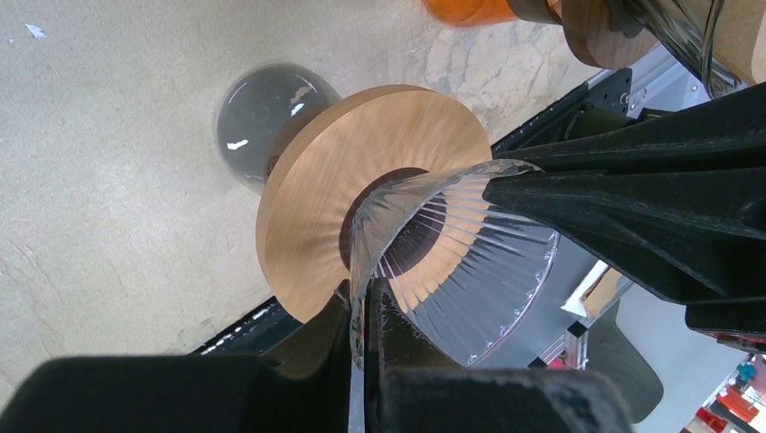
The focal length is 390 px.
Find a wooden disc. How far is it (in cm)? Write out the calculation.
Location: (397, 126)
Endpoints: (260, 265), (448, 97)
Size in the image = √((448 − 260)² + (265 − 97)²) = 252 px
Real size ≈ 9.8 cm
Depth = focal length × real size ÷ size in the image = 390 × 9.8 ÷ 252 = 15.2 cm
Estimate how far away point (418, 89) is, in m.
0.15
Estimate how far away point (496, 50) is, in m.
0.35
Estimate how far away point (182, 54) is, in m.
0.22
